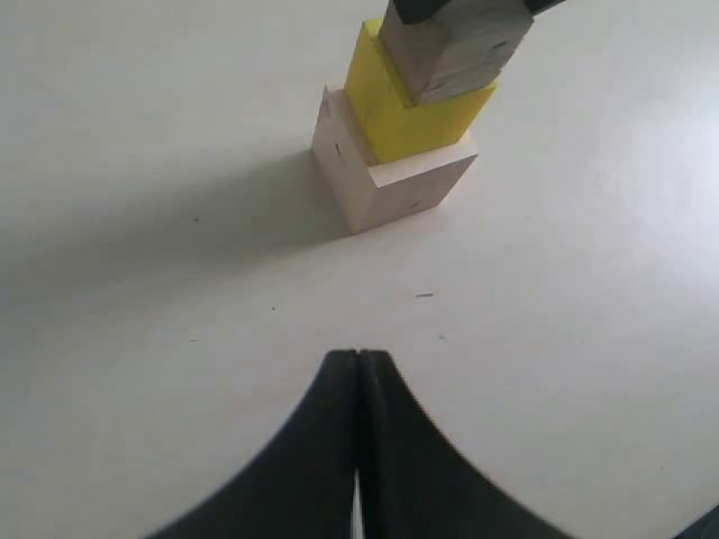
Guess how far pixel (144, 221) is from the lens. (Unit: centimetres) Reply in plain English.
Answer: Approximately 39 cm.
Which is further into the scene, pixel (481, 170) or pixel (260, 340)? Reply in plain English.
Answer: It's pixel (481, 170).
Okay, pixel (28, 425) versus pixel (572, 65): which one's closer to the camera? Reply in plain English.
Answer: Should be pixel (28, 425).
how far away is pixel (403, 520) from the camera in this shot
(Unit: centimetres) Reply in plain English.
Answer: Depth: 6 cm.
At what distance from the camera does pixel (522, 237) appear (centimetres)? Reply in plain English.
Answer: It's roughly 44 cm from the lens.
